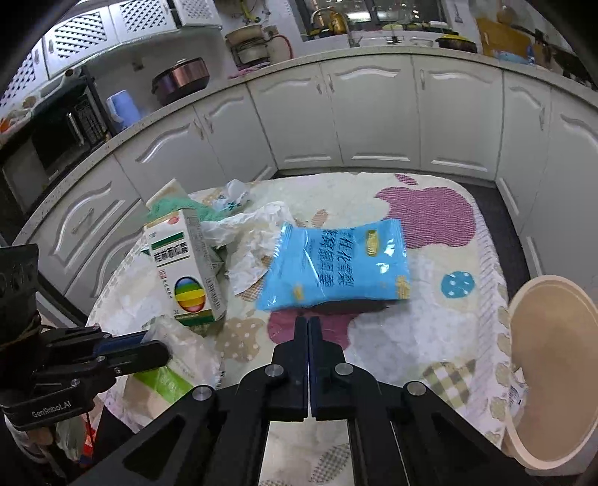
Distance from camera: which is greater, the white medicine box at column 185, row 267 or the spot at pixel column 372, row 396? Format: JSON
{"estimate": "white medicine box at column 185, row 267"}
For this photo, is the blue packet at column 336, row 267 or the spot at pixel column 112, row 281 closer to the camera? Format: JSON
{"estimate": "blue packet at column 336, row 267"}
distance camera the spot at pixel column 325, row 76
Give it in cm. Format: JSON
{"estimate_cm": 87}
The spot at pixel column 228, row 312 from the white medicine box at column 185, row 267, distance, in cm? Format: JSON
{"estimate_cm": 6}
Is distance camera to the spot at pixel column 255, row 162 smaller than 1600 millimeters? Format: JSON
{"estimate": true}
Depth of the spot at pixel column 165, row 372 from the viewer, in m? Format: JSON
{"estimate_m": 0.13}
